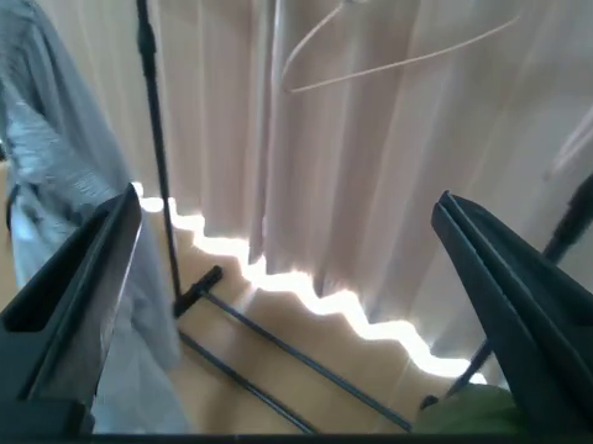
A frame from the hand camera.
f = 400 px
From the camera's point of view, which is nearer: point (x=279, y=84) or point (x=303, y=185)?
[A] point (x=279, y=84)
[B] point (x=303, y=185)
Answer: A
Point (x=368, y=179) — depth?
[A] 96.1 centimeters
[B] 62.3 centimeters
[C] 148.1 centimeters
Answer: A
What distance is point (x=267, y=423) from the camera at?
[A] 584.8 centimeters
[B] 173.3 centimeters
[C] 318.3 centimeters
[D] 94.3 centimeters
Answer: D
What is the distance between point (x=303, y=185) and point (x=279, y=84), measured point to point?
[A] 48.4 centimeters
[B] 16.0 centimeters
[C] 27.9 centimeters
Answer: C
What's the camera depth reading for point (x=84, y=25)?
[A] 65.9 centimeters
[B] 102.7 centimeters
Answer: B
